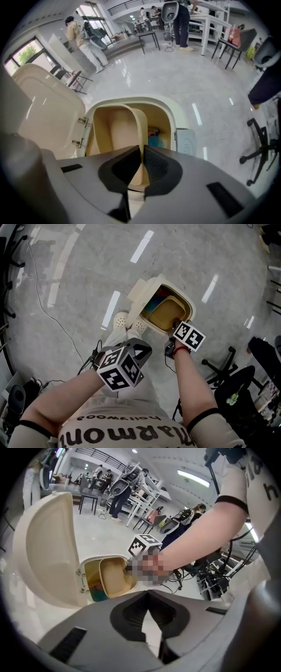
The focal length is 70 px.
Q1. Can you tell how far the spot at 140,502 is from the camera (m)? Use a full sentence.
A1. The spot at 140,502 sits 1.26 metres from the camera.

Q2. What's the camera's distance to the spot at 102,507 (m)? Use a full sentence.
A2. As far as I can tell, the spot at 102,507 is 1.66 metres from the camera.

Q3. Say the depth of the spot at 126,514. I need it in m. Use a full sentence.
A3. As far as I can tell, the spot at 126,514 is 2.50 metres from the camera.

